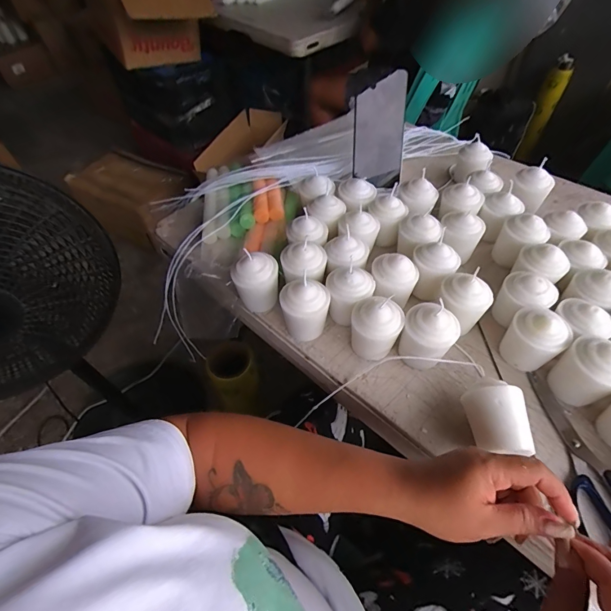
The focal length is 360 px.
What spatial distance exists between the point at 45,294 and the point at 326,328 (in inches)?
18.46

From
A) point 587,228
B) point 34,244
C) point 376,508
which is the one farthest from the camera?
point 34,244

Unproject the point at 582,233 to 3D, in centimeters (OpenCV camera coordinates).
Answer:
(38.0, -9.8, 49.3)

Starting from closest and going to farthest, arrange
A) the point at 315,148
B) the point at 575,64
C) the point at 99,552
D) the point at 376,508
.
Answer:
the point at 99,552 < the point at 376,508 < the point at 315,148 < the point at 575,64

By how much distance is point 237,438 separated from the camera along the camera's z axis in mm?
333

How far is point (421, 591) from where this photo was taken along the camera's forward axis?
1.315ft

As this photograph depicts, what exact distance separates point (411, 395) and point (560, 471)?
15.3cm

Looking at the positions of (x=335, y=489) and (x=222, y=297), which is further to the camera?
(x=222, y=297)

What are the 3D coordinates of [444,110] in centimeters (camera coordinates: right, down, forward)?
(49.9, -69.8, 128.9)

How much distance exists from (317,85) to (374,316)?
1.37m

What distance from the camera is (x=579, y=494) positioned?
33.3 cm

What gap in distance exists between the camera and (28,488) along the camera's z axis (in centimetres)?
21.0

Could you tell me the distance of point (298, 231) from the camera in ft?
1.57

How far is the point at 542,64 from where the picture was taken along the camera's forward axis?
1710mm

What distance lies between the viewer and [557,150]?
189.8 centimetres

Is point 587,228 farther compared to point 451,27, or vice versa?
point 451,27

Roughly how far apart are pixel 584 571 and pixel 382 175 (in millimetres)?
518

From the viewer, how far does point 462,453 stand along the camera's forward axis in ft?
0.97

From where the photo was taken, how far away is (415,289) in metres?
0.47

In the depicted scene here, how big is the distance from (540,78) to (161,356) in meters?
2.13

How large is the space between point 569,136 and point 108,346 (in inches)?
93.50

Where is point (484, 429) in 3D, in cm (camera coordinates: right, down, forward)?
(17.0, 11.7, 34.0)

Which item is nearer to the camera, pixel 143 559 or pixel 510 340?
pixel 143 559
